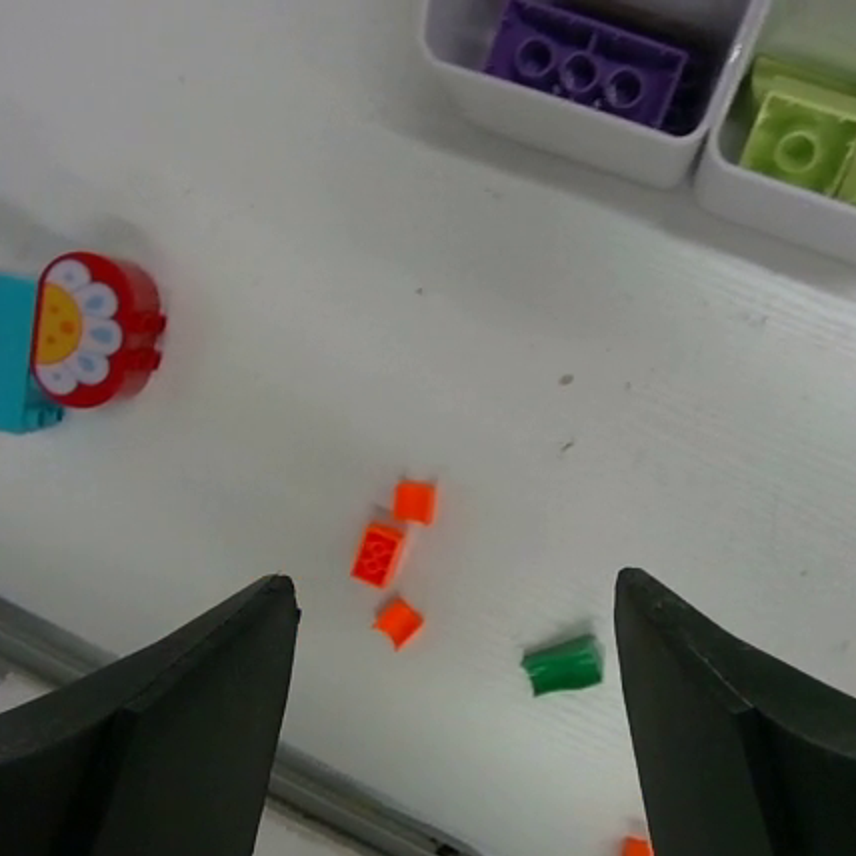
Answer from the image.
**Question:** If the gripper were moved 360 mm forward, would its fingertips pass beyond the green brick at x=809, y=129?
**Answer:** Yep

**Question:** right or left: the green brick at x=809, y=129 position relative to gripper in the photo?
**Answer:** Right

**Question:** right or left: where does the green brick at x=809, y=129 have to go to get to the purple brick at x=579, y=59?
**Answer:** Left

